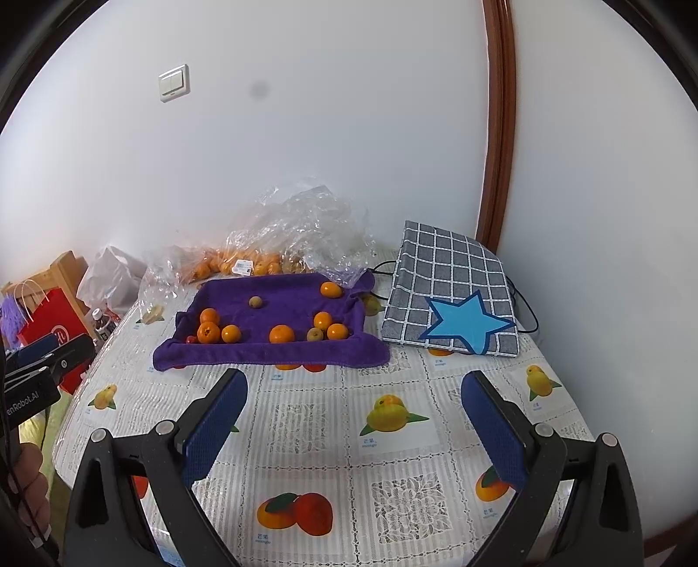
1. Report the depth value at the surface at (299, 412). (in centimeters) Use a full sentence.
The surface at (299, 412) lies at roughly 33.0 cm from the camera.
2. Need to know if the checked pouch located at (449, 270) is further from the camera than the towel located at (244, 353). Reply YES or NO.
YES
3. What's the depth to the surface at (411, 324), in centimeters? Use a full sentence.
The distance between the lens and the surface at (411, 324) is 43.8 cm.
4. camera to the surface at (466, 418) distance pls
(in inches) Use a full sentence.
In camera coordinates, the surface at (466, 418) has a depth of 12.0 in.
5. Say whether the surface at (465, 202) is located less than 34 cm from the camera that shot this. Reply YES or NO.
NO
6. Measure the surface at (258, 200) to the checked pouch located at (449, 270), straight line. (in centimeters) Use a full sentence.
The straight-line distance between the surface at (258, 200) and the checked pouch located at (449, 270) is 48.7 cm.
